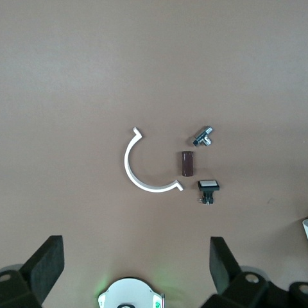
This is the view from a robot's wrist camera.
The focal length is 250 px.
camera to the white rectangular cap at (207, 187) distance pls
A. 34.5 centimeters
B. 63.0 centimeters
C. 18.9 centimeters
B.
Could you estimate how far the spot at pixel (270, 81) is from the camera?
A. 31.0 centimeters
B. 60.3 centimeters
B.
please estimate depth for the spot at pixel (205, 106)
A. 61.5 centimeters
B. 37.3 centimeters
A.
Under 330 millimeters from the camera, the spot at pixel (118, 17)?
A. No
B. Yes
A.
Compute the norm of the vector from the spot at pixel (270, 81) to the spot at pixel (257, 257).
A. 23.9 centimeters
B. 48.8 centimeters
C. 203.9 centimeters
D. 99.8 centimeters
B.
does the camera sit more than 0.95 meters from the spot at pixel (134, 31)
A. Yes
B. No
B.
